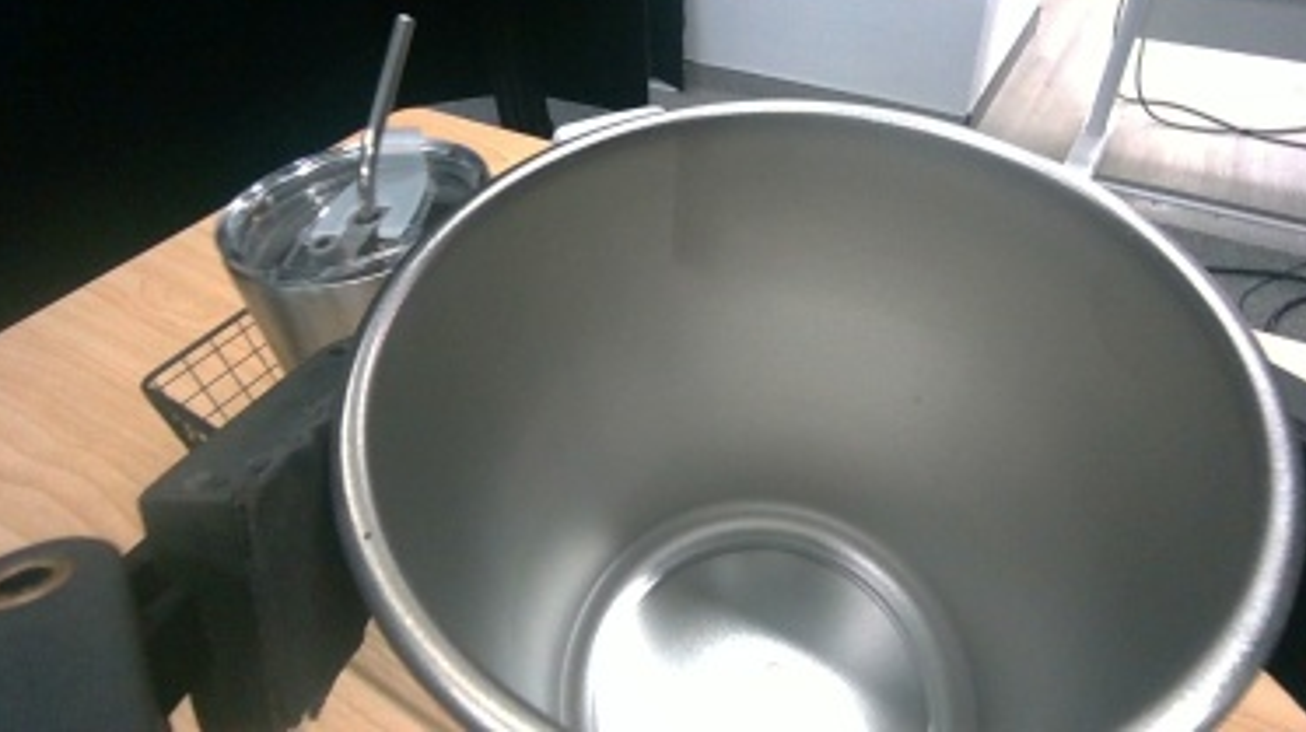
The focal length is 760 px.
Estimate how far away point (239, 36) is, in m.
1.11
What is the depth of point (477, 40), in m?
1.55
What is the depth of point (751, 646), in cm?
10.3
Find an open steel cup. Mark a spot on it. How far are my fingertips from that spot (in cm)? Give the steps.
Where the fingertips would meet: at (766, 355), depth ≈ 11.2 cm
Open steel cup: at (807, 432), depth ≈ 11.3 cm
Forward = object depth − fingertip depth = 11.3 − 11.2 = 0.1 cm
Right of the fingertips ≈ 0.6 cm
Down from the fingertips ≈ 1.2 cm
Straight-line distance = √(forward² + right² + down²) = √(0.1² + 0.6² + 1.2²) = 1.3 cm
